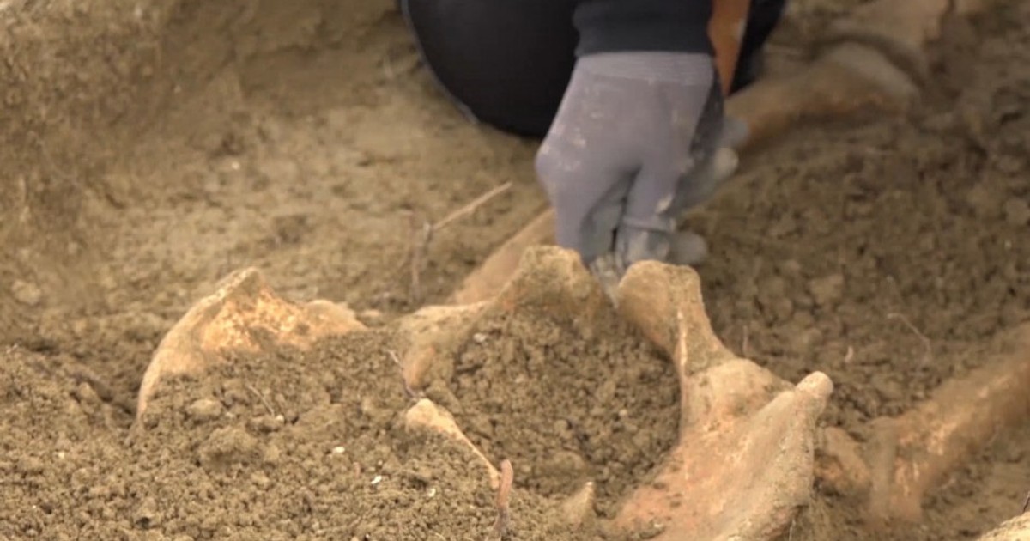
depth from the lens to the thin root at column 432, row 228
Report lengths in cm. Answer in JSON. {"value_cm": 93.7}
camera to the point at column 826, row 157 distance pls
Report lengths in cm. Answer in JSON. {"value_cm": 93.9}
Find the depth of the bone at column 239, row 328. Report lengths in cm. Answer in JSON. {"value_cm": 74.2}
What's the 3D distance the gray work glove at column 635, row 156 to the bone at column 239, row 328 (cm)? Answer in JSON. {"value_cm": 20.6}
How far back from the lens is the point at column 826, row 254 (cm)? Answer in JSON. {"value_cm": 87.8}
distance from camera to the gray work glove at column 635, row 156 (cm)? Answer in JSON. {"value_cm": 82.8}
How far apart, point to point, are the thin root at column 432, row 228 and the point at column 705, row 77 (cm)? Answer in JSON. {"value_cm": 18.2}
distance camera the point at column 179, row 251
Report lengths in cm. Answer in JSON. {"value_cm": 91.4}
